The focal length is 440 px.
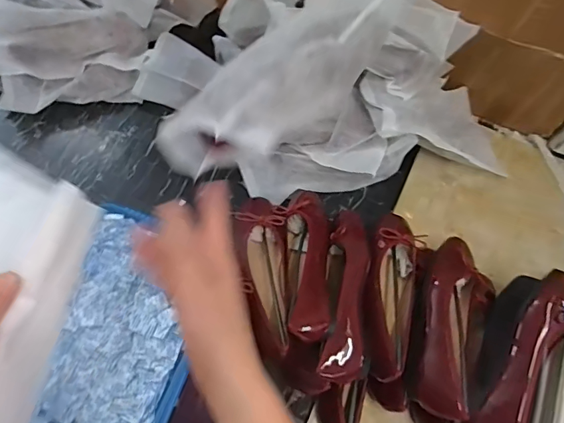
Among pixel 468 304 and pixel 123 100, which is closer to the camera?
pixel 468 304

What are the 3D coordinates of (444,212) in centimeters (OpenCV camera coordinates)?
(27.6, -0.1, 77.4)

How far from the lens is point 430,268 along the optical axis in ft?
2.160

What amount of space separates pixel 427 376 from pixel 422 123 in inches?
14.43

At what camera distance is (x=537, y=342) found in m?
0.572

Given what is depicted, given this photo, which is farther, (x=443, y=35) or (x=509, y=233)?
(x=509, y=233)

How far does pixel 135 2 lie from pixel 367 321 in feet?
2.258

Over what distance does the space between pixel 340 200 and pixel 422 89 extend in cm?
22.9

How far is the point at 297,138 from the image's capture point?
73.6cm

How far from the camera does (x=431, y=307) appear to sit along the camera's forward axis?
63.5 cm

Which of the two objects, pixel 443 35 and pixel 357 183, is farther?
pixel 357 183

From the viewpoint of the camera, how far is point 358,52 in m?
0.451

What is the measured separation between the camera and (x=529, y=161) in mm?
825

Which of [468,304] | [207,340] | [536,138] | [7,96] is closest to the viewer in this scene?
[207,340]

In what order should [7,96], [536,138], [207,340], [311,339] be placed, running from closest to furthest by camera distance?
1. [207,340]
2. [311,339]
3. [7,96]
4. [536,138]

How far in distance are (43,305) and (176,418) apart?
1.199ft

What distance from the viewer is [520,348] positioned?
0.579 m

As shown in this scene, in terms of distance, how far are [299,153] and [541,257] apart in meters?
0.441

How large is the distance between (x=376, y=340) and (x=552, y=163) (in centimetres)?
49.3

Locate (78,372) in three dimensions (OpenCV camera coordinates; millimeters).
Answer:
(-296, 233, 637)

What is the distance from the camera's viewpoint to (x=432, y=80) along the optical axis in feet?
2.323

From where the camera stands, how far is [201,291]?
0.310 meters

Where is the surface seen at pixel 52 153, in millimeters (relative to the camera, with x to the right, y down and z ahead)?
(-424, -108, 773)
